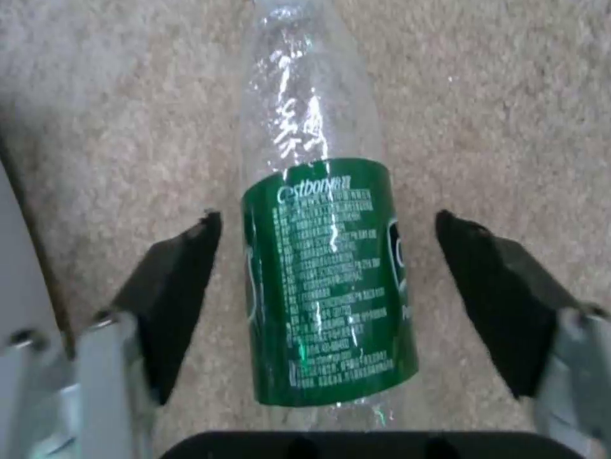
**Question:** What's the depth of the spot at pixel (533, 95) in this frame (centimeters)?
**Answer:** Roughly 14.3 cm from the viewpoint.

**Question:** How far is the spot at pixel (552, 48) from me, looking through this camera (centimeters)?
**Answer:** It's 14.3 cm away.

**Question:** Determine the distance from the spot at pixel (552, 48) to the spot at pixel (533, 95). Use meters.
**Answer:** 0.018 m or so.

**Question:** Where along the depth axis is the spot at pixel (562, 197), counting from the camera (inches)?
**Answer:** 5.5 in.

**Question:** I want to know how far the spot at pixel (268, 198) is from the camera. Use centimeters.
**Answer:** 10.6 cm.

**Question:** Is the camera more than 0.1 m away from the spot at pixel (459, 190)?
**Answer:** Yes

